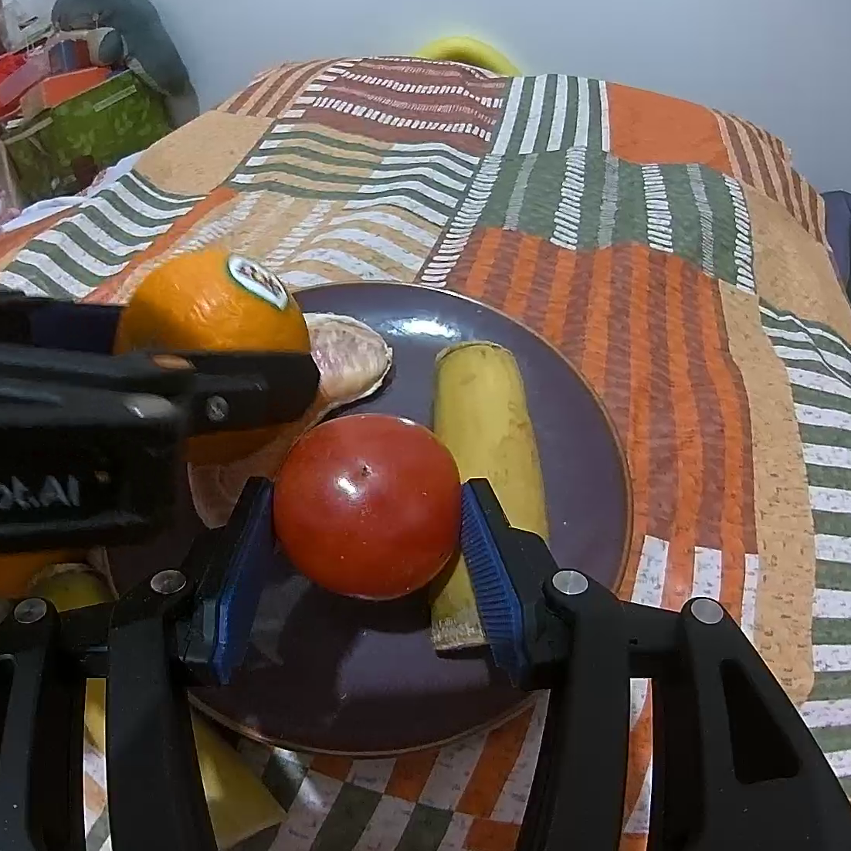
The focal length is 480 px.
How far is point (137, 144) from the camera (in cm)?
130.5
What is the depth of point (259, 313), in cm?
11.9
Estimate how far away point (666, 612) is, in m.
0.068
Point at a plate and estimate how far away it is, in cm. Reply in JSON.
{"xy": [337, 674], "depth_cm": 12.9}
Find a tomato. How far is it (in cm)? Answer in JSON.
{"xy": [367, 489], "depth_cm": 10.2}
